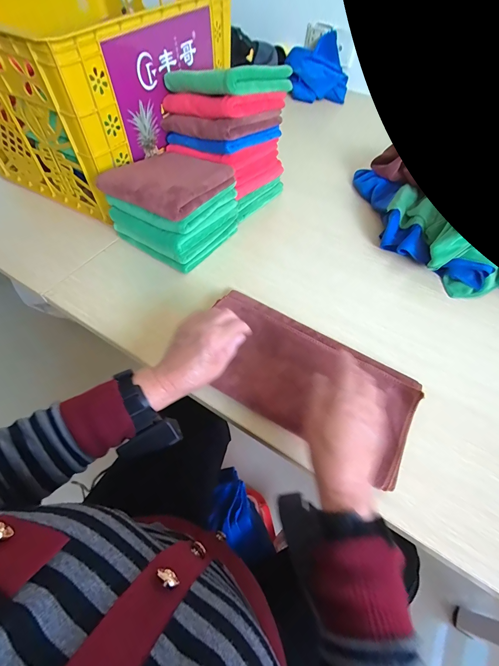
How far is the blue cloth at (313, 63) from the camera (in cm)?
105.3
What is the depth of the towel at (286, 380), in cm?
43.0
